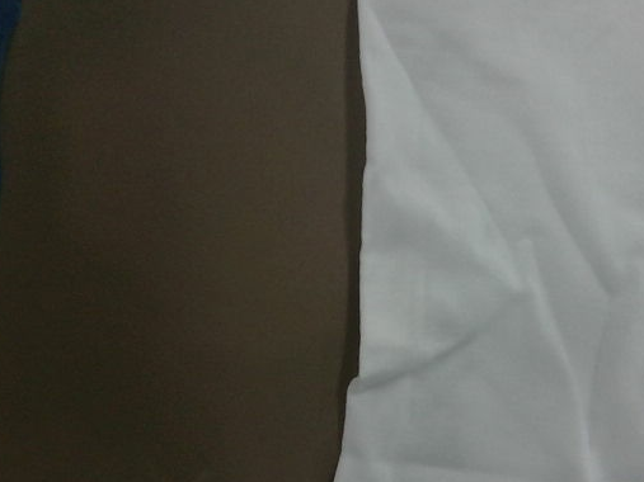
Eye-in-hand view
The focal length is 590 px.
From the lens, the spot at pixel (302,289) is about 17cm away.
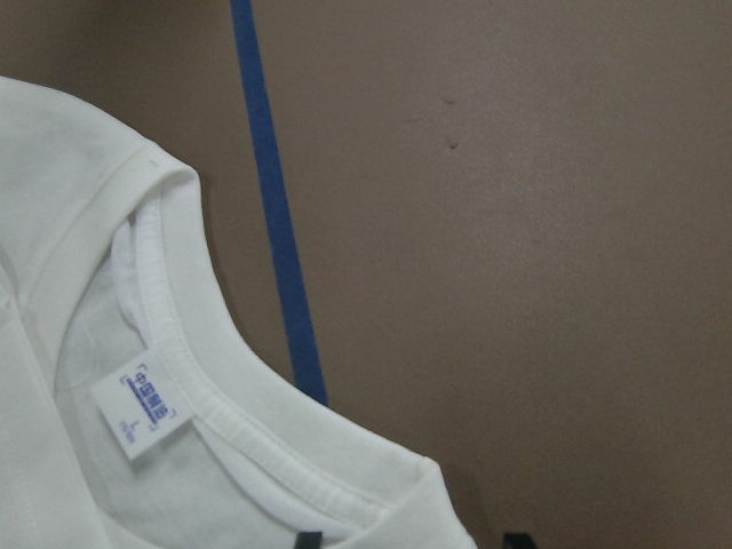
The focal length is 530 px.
From the lens, the spot at pixel (23,442) is about 19cm away.
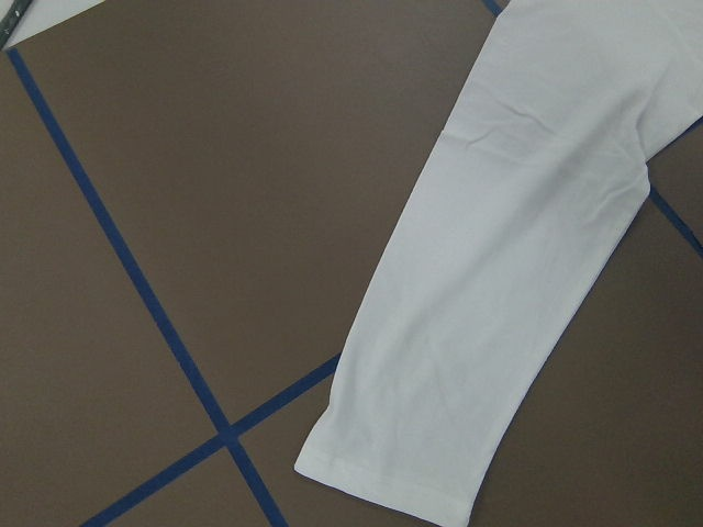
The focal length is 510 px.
From the lens, the spot at pixel (15,385) is about 38cm away.
